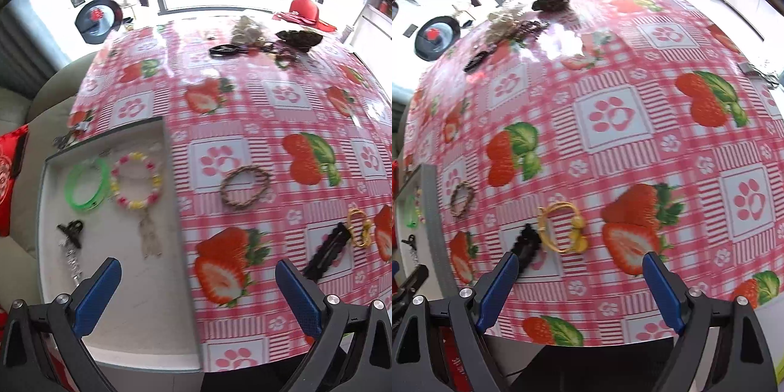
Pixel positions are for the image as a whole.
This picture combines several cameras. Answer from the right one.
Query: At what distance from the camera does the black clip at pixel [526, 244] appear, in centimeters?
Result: 19.1 cm or so.
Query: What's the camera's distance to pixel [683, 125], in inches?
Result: I'd estimate 6.4 in.
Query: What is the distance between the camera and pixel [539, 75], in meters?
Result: It's roughly 0.215 m from the lens.
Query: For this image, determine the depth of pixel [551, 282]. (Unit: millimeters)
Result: About 187 mm from the camera.
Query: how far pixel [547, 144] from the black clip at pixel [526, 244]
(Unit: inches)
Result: Roughly 4.5 in.
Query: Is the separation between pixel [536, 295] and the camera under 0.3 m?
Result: Yes.
